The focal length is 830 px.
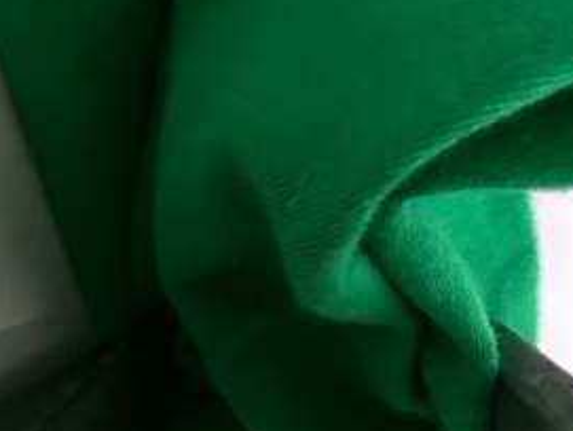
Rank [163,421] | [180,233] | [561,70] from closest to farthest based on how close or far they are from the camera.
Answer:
[561,70] → [180,233] → [163,421]

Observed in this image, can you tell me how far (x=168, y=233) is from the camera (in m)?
0.106

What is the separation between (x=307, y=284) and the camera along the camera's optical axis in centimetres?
9.6

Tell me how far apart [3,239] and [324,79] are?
5.0 cm

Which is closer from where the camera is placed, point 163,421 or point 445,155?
point 445,155

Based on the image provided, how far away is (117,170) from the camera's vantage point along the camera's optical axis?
4.86 inches

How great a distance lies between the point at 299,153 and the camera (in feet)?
0.293

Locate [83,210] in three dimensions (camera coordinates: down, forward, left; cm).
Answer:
(-0.1, 12.2, 2.9)

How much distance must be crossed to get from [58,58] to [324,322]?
49 mm

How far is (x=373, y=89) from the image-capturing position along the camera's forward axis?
8.7 centimetres

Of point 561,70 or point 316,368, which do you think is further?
point 316,368

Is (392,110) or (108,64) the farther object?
(108,64)

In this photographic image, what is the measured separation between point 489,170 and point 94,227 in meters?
0.060

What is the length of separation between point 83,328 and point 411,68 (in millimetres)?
78

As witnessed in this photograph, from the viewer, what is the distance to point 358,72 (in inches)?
3.47

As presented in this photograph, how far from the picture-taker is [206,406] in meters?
0.138

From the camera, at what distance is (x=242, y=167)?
9.5cm

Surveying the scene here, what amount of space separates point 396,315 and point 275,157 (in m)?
0.031

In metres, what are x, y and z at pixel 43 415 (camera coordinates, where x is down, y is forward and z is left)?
(0.023, 0.098, 0.028)

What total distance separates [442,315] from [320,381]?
0.89 inches

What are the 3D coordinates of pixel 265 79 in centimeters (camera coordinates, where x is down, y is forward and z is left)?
(-1.5, 9.4, 0.2)

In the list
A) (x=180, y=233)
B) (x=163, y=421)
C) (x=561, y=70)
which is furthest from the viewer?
(x=163, y=421)

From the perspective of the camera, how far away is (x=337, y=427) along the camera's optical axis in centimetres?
12.4
